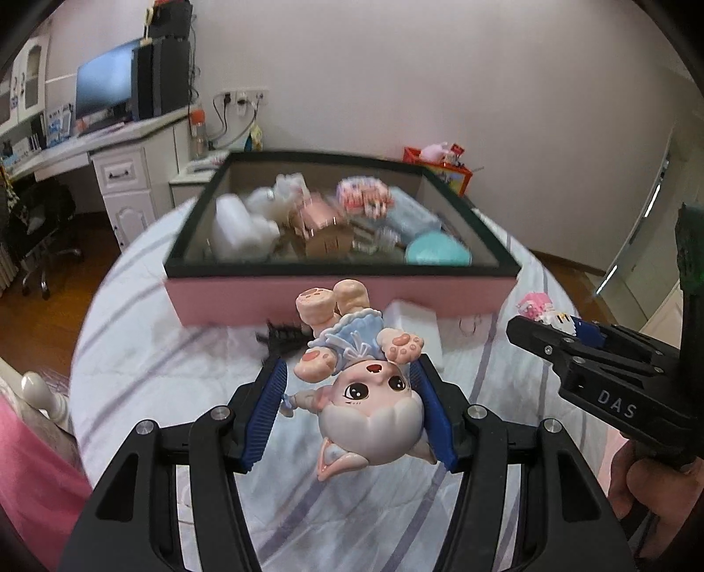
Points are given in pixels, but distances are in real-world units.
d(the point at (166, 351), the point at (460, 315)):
24 centimetres
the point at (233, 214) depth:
20 centimetres
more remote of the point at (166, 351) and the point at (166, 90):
the point at (166, 90)
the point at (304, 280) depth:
17 centimetres
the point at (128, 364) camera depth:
14 centimetres
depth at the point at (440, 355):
18 centimetres
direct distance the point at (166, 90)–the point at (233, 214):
116 centimetres
